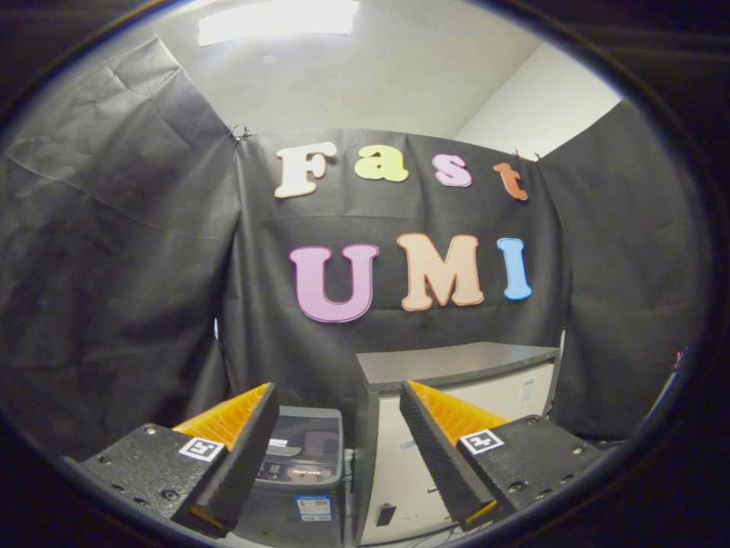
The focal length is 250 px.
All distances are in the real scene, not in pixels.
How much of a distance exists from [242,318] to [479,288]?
0.873 m

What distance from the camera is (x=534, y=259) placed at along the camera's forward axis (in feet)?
3.174

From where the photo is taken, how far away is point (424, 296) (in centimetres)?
85.4

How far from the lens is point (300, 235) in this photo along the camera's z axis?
2.747 ft

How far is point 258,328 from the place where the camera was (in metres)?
0.768

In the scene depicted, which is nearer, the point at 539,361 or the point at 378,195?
the point at 539,361

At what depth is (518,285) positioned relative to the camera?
915 mm

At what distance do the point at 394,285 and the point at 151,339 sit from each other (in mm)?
764

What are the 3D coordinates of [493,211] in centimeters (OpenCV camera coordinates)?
(58.3, -32.0, 98.4)

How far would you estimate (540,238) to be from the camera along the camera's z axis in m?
0.995

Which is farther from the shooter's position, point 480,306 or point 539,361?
point 480,306

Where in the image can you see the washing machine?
(303, 476)

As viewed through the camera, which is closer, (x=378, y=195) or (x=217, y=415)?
(x=217, y=415)

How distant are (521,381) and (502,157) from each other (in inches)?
52.40

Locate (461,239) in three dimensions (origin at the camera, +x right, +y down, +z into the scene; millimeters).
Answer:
(381, -157, 919)

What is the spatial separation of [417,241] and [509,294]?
0.461 metres

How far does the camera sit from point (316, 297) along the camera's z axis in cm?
80.7

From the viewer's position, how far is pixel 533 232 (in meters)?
1.006
